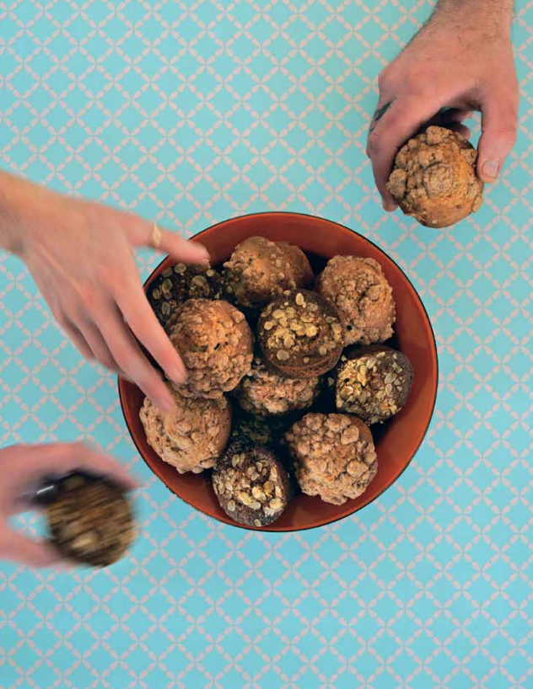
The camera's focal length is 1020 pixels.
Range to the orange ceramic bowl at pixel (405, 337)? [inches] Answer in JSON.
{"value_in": 32.7}
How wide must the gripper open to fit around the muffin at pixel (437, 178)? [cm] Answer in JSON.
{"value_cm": 7.8}
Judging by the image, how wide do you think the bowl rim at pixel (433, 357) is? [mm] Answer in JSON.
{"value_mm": 255}
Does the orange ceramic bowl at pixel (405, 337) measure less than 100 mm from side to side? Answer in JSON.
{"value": false}
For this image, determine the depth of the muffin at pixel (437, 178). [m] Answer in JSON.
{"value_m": 0.778}
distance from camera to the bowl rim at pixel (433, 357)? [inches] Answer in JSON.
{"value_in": 32.1}
